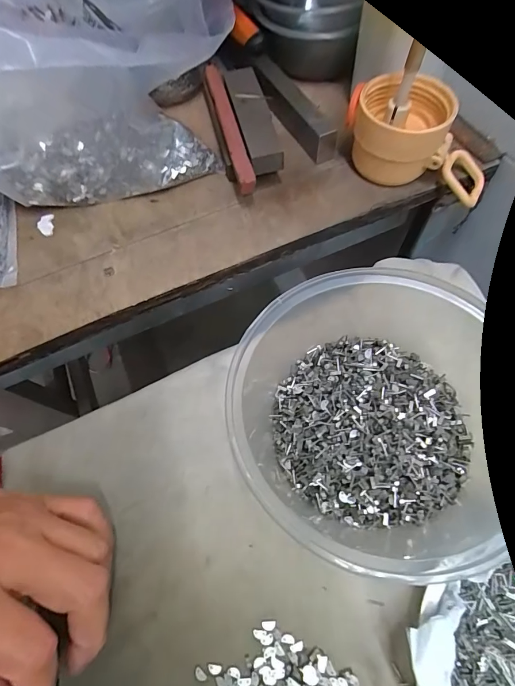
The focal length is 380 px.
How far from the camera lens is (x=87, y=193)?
29.0 centimetres

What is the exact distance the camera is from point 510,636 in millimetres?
182

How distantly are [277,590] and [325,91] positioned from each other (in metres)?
0.388

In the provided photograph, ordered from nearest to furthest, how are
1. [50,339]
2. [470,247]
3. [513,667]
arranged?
[513,667] < [50,339] < [470,247]

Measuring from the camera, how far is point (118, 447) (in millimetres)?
239

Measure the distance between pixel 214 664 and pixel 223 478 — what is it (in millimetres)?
85

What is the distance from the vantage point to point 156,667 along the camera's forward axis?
7.28 inches

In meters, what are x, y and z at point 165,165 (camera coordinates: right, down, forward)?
(-0.069, -0.134, 0.285)

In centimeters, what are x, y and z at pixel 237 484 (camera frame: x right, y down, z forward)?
(-1.2, 8.2, 22.0)

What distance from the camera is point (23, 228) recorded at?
0.284m

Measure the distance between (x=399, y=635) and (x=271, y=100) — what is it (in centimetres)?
35.7

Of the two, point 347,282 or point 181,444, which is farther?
point 181,444

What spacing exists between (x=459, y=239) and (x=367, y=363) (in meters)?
0.209

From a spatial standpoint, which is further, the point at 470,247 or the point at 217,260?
the point at 470,247

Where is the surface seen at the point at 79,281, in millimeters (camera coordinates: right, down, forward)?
(-123, -43, 261)

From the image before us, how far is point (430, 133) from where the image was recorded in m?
0.243

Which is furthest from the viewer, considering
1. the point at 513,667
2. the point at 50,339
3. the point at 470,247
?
the point at 470,247

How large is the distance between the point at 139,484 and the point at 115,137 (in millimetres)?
261

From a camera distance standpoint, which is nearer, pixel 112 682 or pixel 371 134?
pixel 112 682

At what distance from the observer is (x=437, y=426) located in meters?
0.201

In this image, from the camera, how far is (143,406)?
25.3 centimetres

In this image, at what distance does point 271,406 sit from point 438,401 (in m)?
0.094

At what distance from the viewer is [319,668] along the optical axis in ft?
0.591
